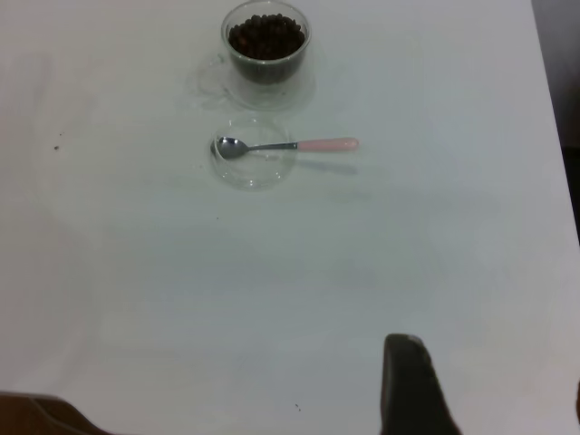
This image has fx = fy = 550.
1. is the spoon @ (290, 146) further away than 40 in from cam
No
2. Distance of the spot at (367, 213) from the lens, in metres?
0.529 m, roughly.
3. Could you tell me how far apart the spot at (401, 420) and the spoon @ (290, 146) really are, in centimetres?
Approximately 48.9 cm.
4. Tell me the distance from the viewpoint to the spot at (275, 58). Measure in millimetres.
Estimated at 544 mm.
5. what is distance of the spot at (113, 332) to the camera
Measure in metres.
Somewhere near 0.473 m.
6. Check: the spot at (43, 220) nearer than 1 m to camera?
Yes
